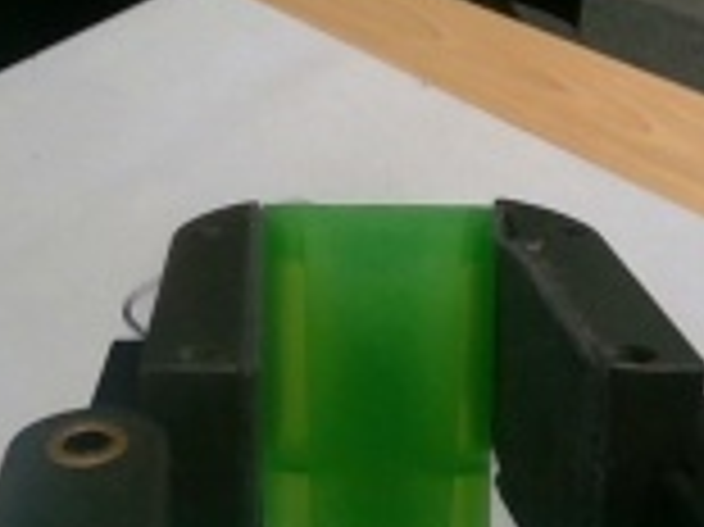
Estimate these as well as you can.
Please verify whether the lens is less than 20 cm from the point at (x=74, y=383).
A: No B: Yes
A
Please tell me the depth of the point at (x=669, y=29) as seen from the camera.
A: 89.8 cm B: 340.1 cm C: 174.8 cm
C
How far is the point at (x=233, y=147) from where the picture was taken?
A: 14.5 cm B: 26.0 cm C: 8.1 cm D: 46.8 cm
D
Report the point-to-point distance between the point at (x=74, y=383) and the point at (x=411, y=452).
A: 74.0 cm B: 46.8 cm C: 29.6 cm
C
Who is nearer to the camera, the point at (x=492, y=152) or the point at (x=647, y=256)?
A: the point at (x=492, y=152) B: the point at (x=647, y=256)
B
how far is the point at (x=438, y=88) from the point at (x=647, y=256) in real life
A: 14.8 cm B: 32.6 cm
A
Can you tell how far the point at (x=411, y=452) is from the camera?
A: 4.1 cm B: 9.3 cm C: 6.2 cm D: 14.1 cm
B
